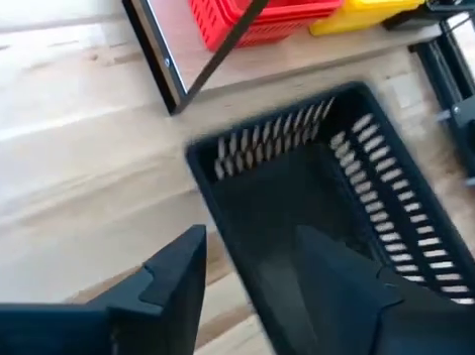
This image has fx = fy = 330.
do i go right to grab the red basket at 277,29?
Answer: Yes
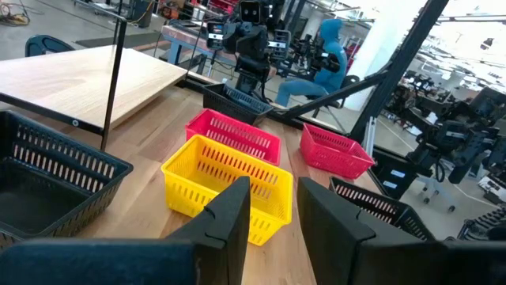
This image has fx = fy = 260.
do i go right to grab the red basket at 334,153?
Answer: Yes
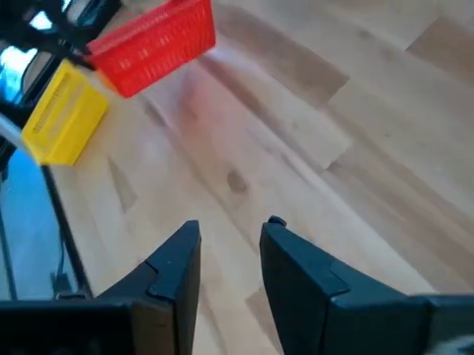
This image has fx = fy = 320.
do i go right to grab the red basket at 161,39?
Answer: No
